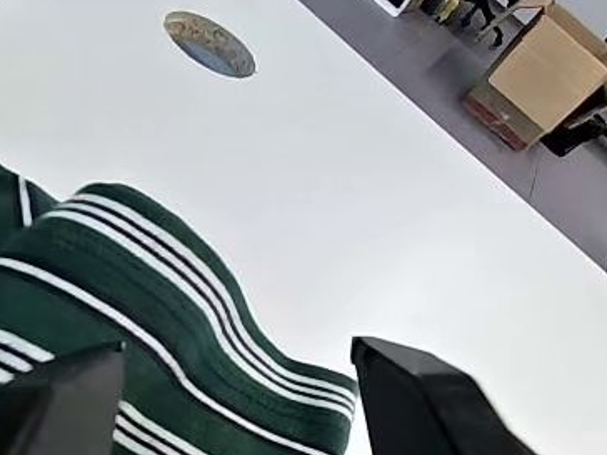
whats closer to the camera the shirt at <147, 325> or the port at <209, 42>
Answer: shirt
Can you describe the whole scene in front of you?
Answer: I'm looking down at a white tabletop with a dark green cloth with white stripes lying on it, and my dark gripper fingers are at the bottom edge. There is a round hole in the tabletop near the top. Beyond the table, a cardboard box and some dark items sit on a grey floor.
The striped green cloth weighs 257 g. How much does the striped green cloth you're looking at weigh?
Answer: The striped green cloth weighs 257 g.
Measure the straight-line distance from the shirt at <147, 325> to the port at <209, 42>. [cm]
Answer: 22.0
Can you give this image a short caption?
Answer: Green and white striped fabric on a white table beneath a robot gripper.
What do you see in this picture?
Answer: I see a dark green cloth with white stripes on a white table with a round hole in it, with a cardboard box on the floor beyond.
